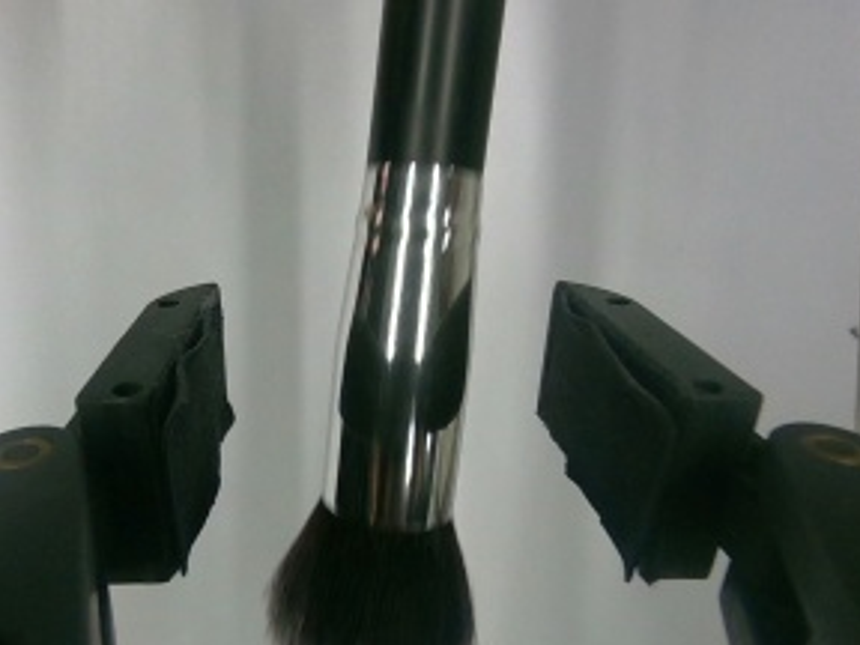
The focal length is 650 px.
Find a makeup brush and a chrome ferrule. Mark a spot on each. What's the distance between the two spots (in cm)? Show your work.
Makeup brush: pixel (368, 610), depth ≈ 10.1 cm
Chrome ferrule: pixel (407, 294), depth ≈ 9.6 cm
Offset across the image ≈ 4.9 cm
Depth offset = 10.1 − 9.6 = 0.5 cm
Total distance = √(offset across the image² + depth offset²) = √(4.9² + 0.5²) = 4.9 cm
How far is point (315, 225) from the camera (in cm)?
20.4
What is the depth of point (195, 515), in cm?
8.7
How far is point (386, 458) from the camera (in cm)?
10.1
